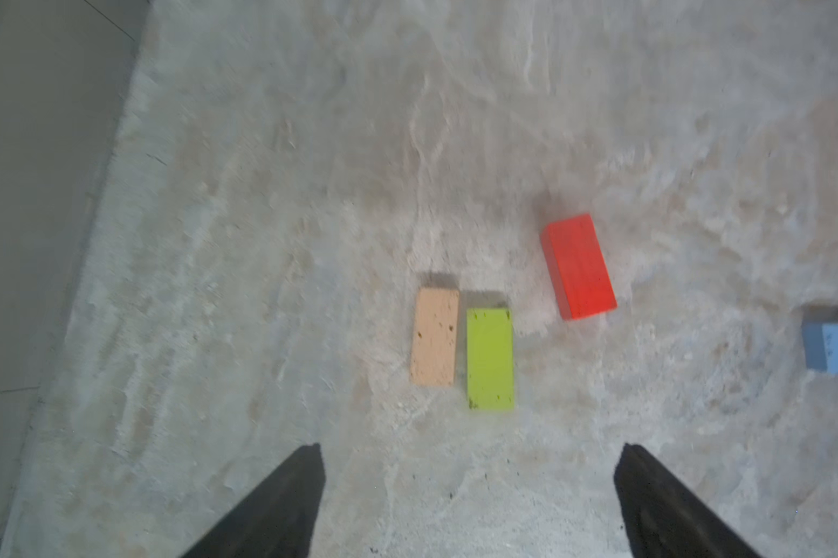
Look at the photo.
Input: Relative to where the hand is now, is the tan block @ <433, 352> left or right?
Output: left
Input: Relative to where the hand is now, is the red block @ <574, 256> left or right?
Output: right
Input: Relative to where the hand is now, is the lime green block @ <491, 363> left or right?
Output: right
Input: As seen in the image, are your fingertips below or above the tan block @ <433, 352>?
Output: below
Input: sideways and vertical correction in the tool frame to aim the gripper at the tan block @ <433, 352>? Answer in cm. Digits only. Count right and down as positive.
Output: -2.1, 7.4
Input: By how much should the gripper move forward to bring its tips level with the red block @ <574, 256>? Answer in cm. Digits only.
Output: 14.5
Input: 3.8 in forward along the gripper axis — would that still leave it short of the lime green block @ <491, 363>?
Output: yes
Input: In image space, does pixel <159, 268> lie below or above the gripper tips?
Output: above
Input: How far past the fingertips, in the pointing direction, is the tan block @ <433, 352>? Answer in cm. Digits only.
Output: 12.7
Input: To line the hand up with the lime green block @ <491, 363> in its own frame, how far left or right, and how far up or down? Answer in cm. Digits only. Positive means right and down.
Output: 1.7, 7.8
